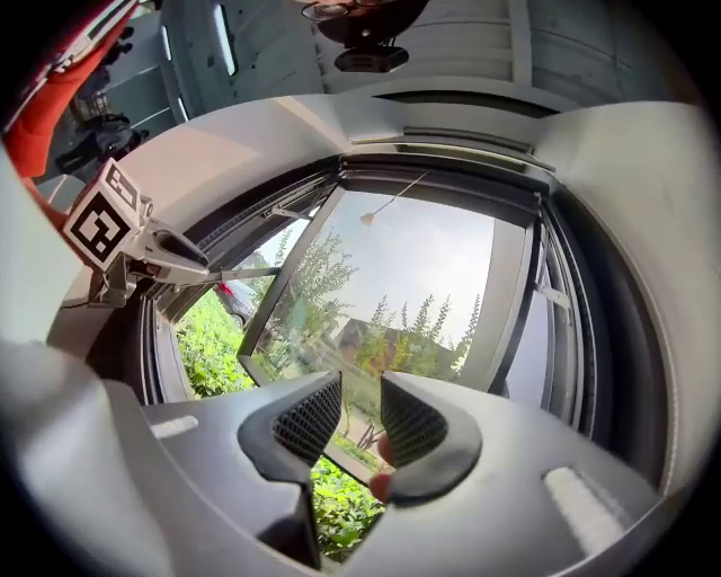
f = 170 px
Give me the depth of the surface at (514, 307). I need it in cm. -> 30.5
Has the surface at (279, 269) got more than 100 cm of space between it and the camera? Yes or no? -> No
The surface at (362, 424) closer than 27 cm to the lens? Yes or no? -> No
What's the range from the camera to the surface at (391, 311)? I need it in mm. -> 431
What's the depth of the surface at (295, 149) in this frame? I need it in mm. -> 430
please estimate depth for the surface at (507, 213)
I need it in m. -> 0.356
